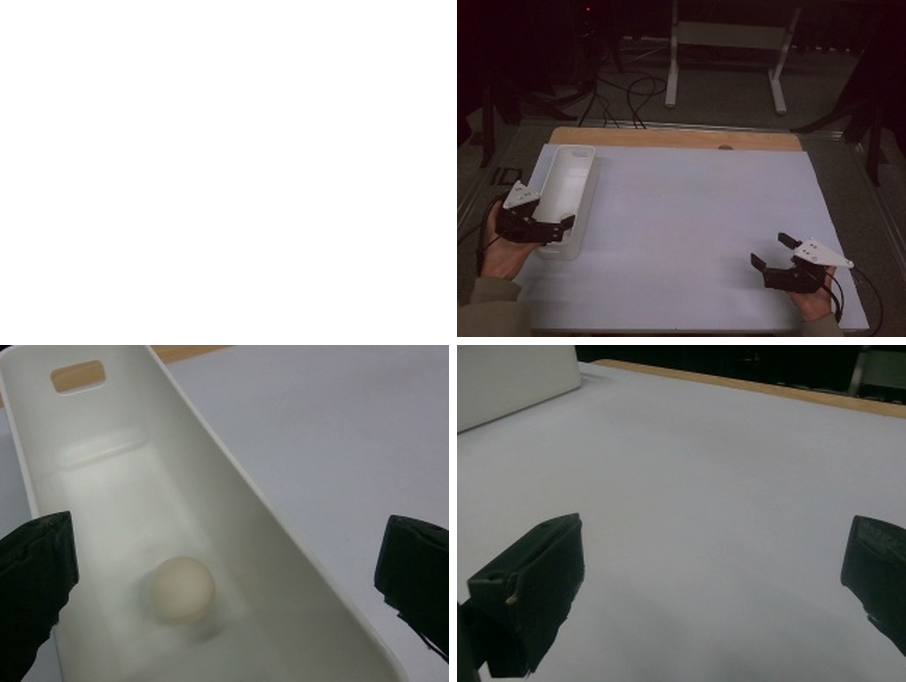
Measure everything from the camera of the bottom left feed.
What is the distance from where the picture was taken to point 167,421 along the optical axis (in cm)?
21.5

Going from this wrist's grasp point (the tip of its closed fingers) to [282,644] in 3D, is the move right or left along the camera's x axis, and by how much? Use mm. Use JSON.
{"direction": "right", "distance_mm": 33}

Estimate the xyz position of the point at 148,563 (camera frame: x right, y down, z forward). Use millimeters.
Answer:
(-55, 36, 215)

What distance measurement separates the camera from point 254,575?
0.178 meters

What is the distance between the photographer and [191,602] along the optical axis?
176 mm

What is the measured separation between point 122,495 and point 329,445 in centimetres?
19.9

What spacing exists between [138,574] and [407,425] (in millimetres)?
305

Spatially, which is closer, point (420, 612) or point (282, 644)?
point (420, 612)

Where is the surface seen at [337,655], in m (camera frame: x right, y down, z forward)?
(0.045, 0.058, 0.128)

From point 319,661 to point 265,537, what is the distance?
0.061 m

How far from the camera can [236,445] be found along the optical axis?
291 mm

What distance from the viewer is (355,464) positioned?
0.948 feet

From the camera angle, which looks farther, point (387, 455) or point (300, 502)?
point (387, 455)

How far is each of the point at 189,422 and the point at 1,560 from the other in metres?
0.137

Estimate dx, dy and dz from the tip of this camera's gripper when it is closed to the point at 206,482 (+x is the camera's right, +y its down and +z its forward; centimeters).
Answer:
(-1.1, -2.7, 7.4)

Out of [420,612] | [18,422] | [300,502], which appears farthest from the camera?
[300,502]

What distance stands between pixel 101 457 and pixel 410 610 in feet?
0.840

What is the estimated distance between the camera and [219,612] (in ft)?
0.655

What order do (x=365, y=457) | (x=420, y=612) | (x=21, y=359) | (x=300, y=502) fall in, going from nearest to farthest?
(x=420, y=612), (x=21, y=359), (x=300, y=502), (x=365, y=457)

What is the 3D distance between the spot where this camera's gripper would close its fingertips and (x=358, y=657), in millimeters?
67

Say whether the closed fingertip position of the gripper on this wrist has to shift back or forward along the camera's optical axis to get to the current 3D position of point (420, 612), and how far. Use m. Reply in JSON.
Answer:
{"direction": "back", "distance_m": 0.037}

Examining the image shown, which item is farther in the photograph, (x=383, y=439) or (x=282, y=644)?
(x=383, y=439)

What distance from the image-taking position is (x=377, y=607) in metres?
0.213

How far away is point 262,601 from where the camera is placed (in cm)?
17.9

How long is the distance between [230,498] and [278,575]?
47 millimetres

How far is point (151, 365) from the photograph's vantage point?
20.4 centimetres

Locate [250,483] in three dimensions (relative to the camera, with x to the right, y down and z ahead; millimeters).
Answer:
(11, -14, 141)
